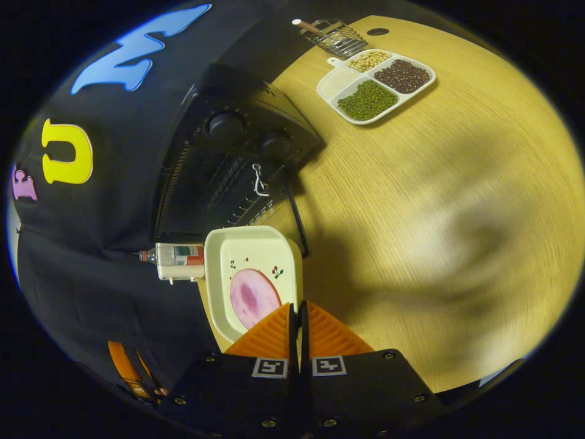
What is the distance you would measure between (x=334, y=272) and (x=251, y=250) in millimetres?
115

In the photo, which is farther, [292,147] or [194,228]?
[194,228]

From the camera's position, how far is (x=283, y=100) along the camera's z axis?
25.8cm

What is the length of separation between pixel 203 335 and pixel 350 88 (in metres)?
1.373

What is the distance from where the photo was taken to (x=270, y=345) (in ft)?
0.271

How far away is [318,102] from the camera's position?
0.281m

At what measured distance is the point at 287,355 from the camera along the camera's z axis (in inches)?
2.90

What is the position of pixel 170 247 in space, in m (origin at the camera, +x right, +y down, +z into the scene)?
(-0.328, 0.083, 0.446)

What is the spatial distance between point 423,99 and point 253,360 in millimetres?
309

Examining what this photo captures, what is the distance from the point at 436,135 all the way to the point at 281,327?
24.7 cm

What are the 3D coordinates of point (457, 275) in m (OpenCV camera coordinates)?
(0.156, 0.059, 0.127)

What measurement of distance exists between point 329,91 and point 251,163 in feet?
0.602

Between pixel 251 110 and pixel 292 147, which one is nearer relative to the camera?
pixel 251 110

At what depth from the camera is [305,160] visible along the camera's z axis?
295 millimetres

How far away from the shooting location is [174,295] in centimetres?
98.3

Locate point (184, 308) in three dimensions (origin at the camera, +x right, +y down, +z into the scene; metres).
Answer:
(-0.673, 0.624, 0.954)

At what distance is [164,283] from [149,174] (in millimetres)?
833

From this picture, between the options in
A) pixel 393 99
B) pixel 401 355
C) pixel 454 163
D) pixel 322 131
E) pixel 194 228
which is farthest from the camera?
pixel 194 228

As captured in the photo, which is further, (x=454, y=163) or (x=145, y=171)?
(x=145, y=171)

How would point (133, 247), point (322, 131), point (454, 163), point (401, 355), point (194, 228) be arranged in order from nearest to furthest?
point (401, 355) → point (454, 163) → point (322, 131) → point (194, 228) → point (133, 247)

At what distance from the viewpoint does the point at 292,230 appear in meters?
0.248

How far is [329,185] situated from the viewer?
25.7cm

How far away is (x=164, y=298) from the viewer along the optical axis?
928 mm
